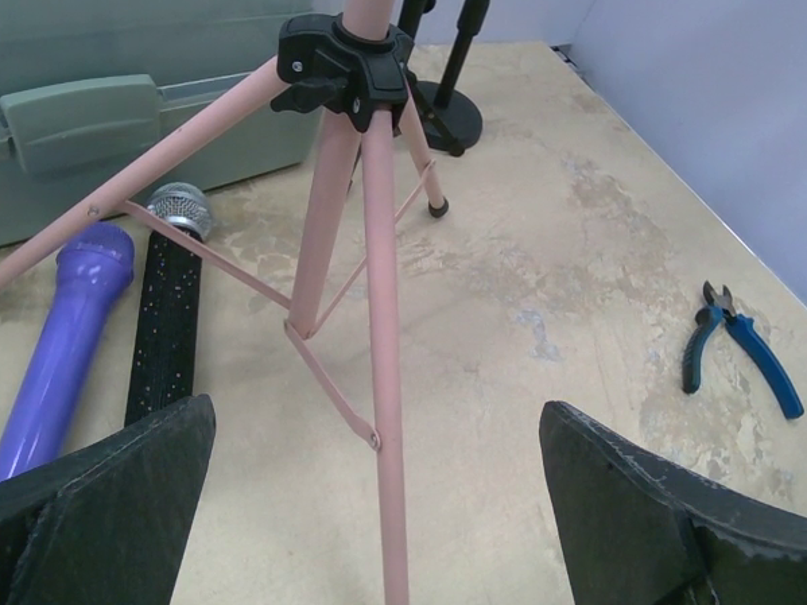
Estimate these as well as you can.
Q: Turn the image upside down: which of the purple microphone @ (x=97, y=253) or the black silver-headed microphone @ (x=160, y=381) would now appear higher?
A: the black silver-headed microphone
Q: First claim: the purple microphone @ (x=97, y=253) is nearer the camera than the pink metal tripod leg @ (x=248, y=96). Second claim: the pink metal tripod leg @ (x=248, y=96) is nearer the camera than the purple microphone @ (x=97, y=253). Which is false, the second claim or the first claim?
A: the first claim
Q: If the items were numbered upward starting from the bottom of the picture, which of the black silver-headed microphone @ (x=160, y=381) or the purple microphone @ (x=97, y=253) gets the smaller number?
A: the black silver-headed microphone
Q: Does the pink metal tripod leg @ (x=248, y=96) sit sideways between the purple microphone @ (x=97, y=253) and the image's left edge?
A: no
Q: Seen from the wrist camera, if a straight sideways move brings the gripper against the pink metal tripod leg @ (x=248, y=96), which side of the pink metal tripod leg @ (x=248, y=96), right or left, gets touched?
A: right
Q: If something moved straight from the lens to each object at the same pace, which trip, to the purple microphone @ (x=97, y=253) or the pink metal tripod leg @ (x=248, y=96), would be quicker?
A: the pink metal tripod leg
